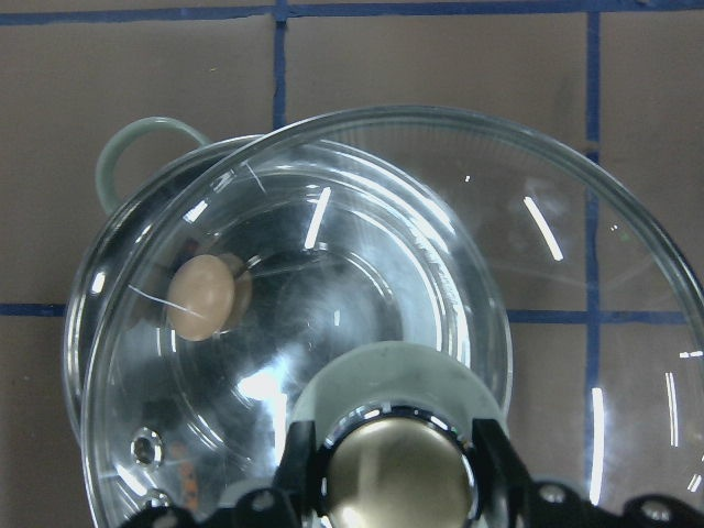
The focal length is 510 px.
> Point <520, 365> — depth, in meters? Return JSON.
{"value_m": 0.392}
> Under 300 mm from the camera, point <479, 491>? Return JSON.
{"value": true}
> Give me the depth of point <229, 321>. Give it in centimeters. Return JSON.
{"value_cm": 25.0}
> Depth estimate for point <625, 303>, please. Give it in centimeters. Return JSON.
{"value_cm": 38.7}
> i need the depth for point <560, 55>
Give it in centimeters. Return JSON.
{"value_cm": 39.0}
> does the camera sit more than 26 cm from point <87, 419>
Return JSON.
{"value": false}
